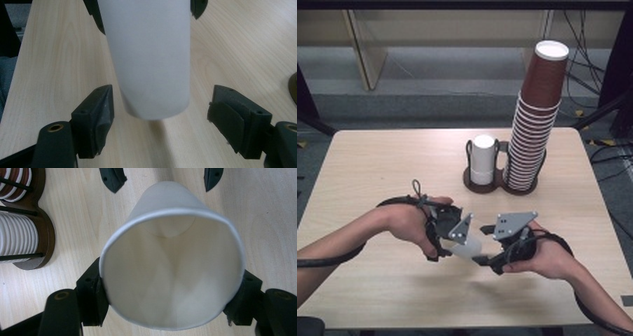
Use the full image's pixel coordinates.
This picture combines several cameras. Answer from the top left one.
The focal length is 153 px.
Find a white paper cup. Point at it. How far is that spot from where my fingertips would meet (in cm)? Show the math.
Where the fingertips would meet: pixel (160, 92), depth ≈ 11.2 cm
White paper cup: pixel (150, 59), depth ≈ 9.2 cm
Ahead = object depth − fingertip depth = 9.2 − 11.2 = -2.0 cm
Right of the fingertips ≈ -0.7 cm
Down from the fingertips ≈ -2.1 cm
Total distance = √(ahead² + right² + down²) = √((-2.0)² + (-0.7)² + (-2.1)²) = 3.0 cm
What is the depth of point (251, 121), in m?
0.07
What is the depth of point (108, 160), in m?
0.14
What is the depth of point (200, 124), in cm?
16.8
